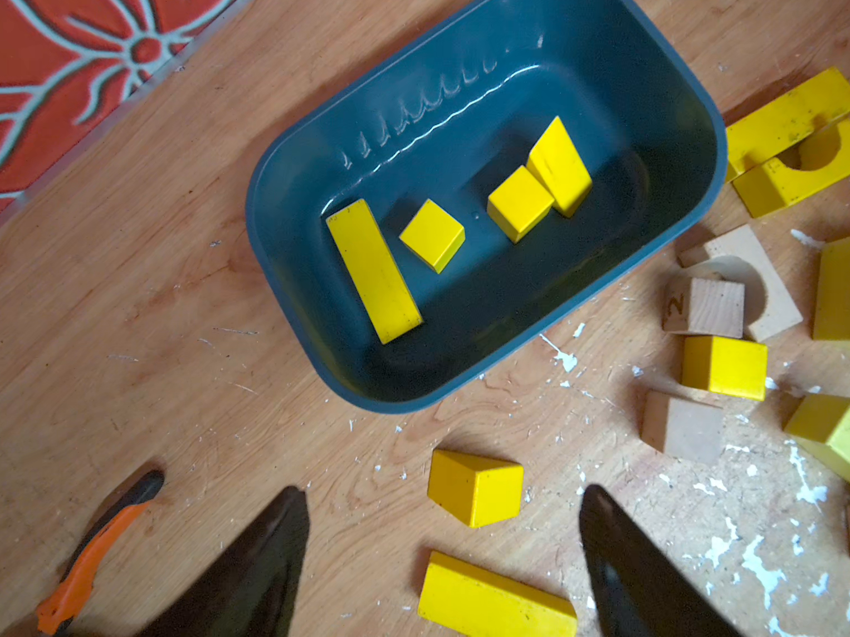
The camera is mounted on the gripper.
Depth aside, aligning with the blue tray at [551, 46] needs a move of eight centimetres to the right and eleven centimetres up.
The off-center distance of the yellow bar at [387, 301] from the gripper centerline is three centimetres to the left.
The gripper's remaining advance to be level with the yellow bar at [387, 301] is fifteen centimetres.
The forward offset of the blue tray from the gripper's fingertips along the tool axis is twenty-four centimetres.
